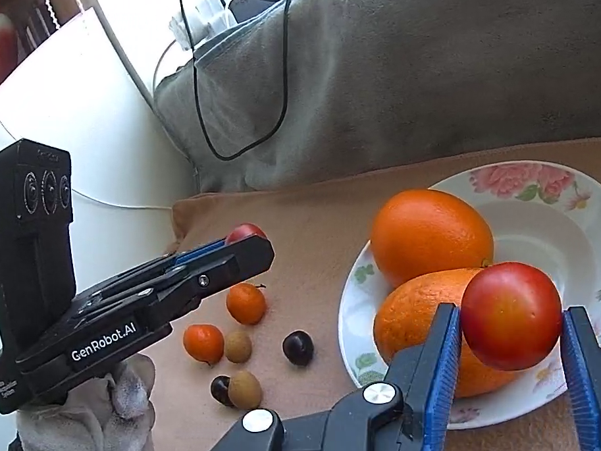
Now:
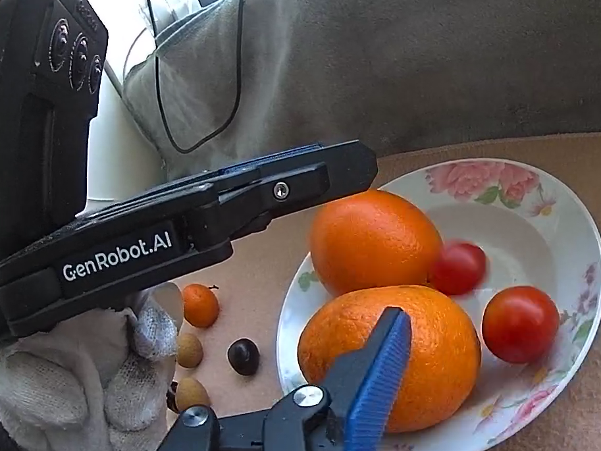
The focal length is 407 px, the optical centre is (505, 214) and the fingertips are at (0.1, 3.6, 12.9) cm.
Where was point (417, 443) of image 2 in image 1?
[481, 405]
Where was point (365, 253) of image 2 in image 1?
[426, 244]
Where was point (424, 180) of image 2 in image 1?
[469, 181]
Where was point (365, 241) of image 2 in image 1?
[426, 233]
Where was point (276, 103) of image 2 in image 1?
[322, 112]
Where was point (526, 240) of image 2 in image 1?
[565, 230]
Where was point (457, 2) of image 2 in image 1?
[496, 21]
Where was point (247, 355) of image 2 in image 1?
[302, 346]
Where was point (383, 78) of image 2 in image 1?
[427, 89]
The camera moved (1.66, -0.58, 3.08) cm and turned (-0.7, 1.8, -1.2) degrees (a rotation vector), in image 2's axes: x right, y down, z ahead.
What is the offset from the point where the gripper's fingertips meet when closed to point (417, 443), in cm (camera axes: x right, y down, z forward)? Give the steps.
In image 1: (481, 405)
Lens distortion: too large to triangulate
Depth ≈ 13.9 cm
Right of the camera ≈ -3.5 cm
Down from the camera ≈ 9.0 cm
Offset = (right, down, depth) - fingertips = (-3.5, 9.0, 13.9) - (0.1, 3.6, 12.9) = (-3.6, 5.4, 1.0) cm
Would the fingertips close on that exact spot? no
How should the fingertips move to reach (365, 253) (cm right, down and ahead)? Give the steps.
In image 1: (426, 244)
Lens distortion: too large to triangulate
Depth ≈ 17.8 cm
Right of the camera ≈ -6.5 cm
Down from the camera ≈ 1.8 cm
Offset = (right, down, depth) - fingertips = (-6.5, 1.8, 17.8) - (0.1, 3.6, 12.9) = (-6.6, -1.8, 4.9) cm
Would the fingertips close on that exact spot? no
